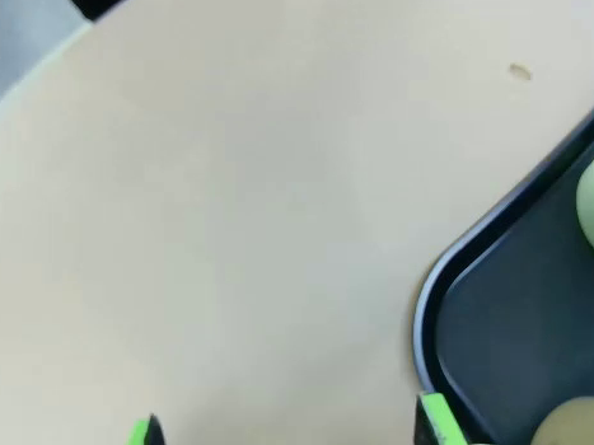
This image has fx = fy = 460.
what's the real distance the spot at pixel (x=64, y=399) to the spot at pixel (x=262, y=74)
Use cm. No need to be exact.
23 cm
Guess how far the spot at pixel (x=266, y=294) is from the lens. Use cm. No need to be exact.
24 cm
What's the depth to the spot at pixel (x=64, y=399)? Use cm. No need to be exact.
23 cm
does the camera sit more than 10 cm from the spot at pixel (x=580, y=117)
Answer yes or no.
yes
Is the spot at pixel (x=135, y=413) farther from the camera than the spot at pixel (x=26, y=182)? Answer yes or no.
no
